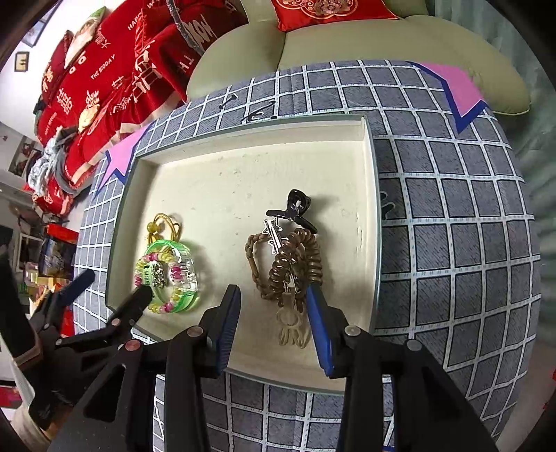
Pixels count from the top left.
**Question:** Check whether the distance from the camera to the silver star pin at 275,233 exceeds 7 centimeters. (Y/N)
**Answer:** Y

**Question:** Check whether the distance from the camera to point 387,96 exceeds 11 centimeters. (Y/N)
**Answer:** Y

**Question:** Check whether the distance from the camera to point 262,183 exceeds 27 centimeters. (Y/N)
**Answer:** N

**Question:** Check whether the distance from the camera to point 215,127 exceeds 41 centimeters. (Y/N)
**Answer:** N

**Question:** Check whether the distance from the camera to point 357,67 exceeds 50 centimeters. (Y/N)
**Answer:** N

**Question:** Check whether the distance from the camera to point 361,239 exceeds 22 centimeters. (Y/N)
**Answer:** N

